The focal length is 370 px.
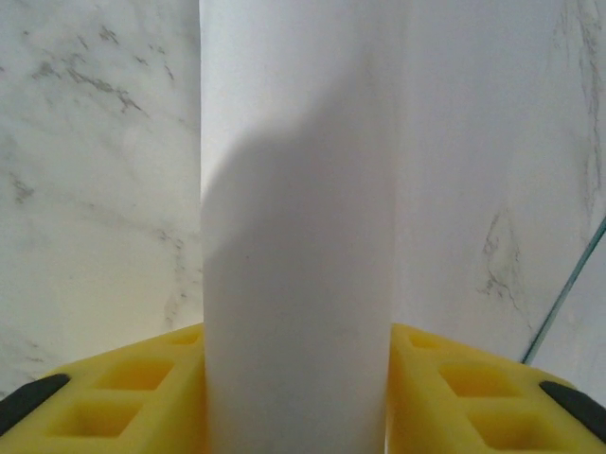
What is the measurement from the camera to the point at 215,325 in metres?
0.07

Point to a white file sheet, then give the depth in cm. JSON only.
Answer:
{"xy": [298, 236], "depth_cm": 6.6}

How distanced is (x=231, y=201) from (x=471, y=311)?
0.16 meters

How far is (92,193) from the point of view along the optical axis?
3.43 inches

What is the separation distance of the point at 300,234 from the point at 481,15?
14.4cm

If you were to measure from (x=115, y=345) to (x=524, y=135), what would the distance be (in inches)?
7.78

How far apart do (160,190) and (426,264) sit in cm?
11.2

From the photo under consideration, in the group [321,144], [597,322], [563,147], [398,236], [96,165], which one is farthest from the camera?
[597,322]

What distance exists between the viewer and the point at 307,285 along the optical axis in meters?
0.07

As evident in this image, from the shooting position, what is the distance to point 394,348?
78 mm

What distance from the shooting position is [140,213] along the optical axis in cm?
9.4

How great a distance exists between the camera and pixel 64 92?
0.266 feet

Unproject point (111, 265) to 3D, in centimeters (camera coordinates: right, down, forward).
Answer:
(-4.7, 1.0, 9.2)

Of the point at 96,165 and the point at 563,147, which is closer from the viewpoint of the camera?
the point at 96,165

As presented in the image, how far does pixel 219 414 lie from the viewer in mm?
72

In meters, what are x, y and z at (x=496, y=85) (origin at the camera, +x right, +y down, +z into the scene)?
(0.088, -0.063, 0.165)

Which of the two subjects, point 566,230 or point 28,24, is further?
point 566,230

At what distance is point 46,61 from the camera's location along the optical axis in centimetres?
7.9
